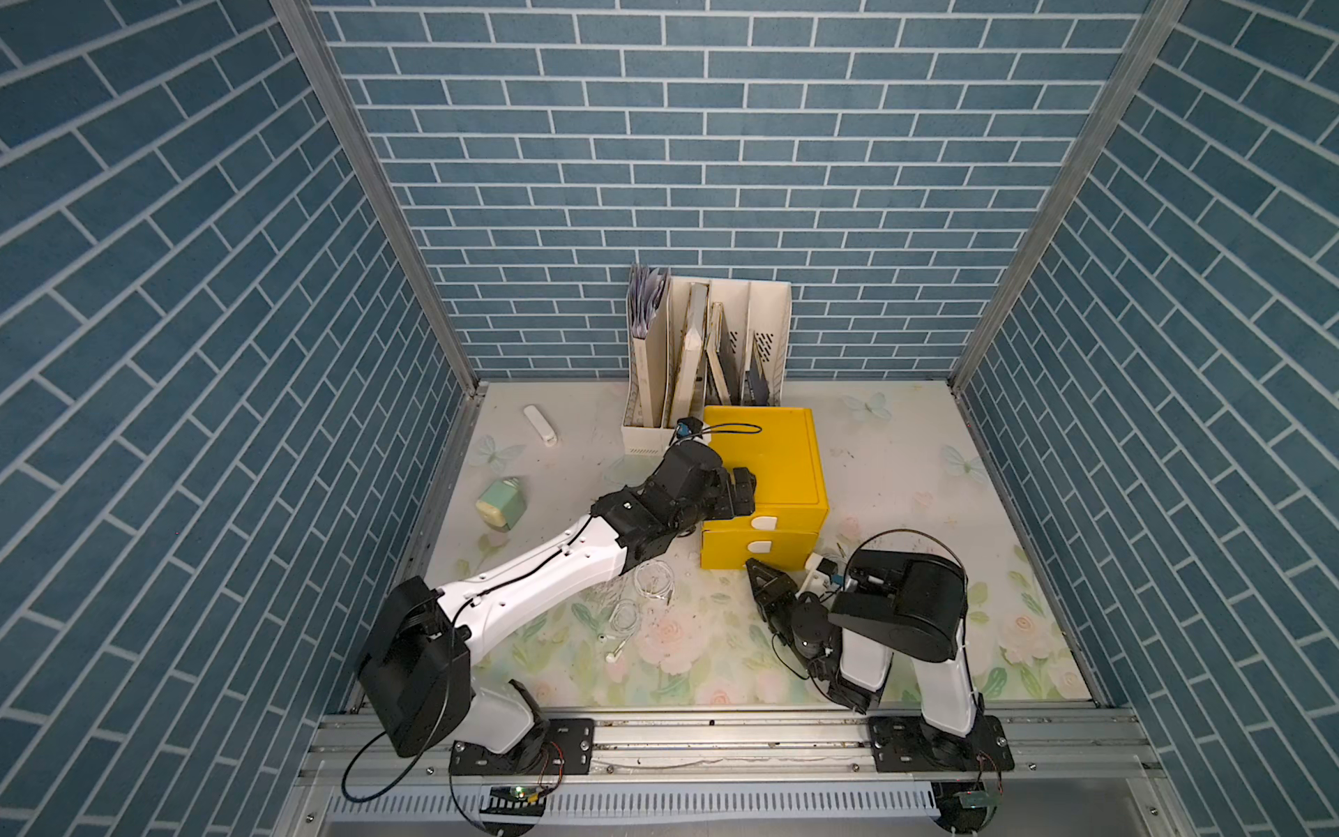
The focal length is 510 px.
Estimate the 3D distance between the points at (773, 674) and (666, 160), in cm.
87.0
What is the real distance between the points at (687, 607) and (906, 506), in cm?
48.3
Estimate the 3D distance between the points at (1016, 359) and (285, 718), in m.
1.387
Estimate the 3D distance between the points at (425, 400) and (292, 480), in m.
0.384
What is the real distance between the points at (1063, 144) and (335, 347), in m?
1.243
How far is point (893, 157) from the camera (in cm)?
87.6
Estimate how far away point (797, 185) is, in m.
0.912
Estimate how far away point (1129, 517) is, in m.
0.783
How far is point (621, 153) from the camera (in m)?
0.870
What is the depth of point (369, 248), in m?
0.896
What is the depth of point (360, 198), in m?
0.877
